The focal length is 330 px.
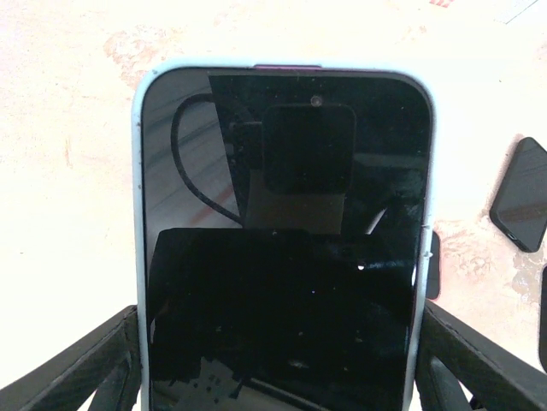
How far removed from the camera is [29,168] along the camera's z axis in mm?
234

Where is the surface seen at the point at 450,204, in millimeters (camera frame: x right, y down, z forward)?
(202, 1, 370)

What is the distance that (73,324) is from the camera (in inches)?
8.66

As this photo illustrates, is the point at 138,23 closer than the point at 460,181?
Yes

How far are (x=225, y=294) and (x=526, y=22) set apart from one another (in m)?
0.67

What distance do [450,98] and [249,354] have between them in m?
0.44

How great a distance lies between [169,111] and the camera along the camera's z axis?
77 mm

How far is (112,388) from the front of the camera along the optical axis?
0.08 metres

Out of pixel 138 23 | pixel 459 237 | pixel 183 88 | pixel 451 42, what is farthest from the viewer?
pixel 451 42

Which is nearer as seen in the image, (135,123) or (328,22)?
(135,123)

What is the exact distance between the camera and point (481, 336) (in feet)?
0.23

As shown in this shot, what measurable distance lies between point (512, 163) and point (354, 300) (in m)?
0.45

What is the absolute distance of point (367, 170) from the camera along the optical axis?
0.08 meters

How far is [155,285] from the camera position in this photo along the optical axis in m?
0.08

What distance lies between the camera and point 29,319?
0.697 feet

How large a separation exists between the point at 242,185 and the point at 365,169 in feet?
0.10

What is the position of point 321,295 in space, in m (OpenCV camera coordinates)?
(0.013, 0.023, 0.083)
